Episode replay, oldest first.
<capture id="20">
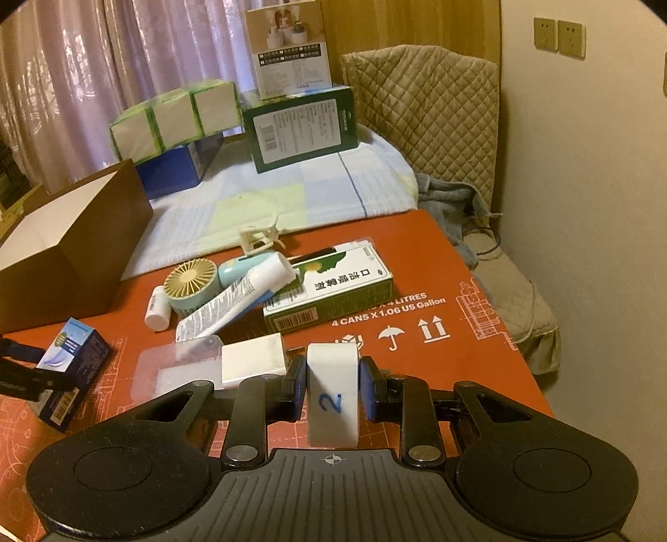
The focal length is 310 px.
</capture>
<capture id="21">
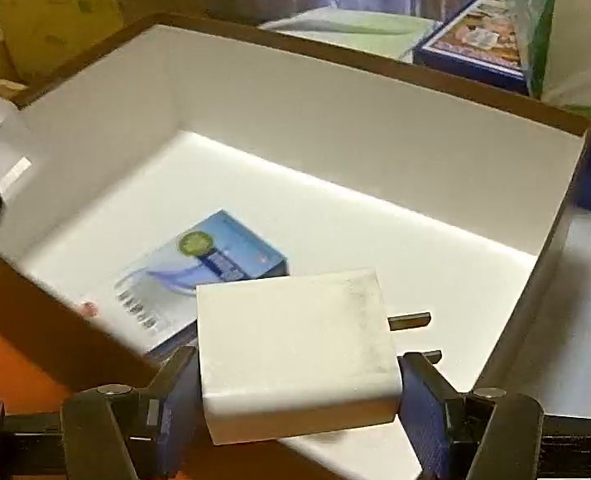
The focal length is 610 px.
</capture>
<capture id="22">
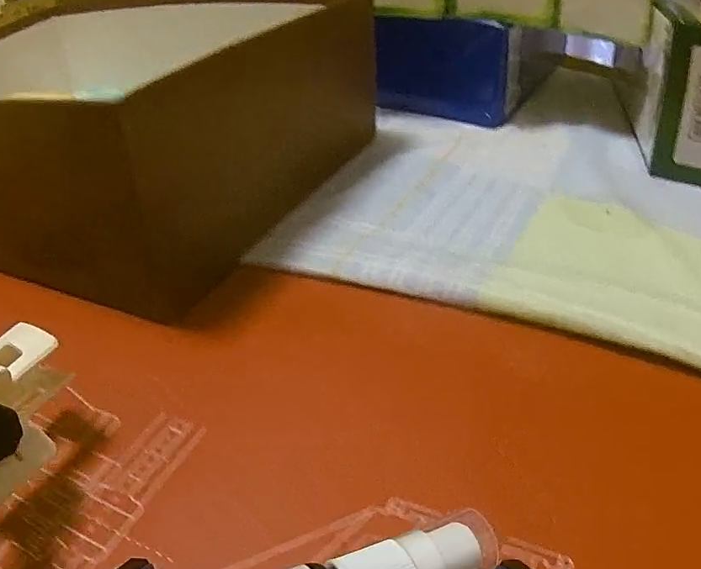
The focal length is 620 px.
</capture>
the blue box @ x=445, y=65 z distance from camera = 48cm.
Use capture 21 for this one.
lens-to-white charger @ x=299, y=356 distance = 13cm.
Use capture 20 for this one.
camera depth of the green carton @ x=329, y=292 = 26cm.
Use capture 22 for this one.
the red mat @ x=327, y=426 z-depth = 24cm.
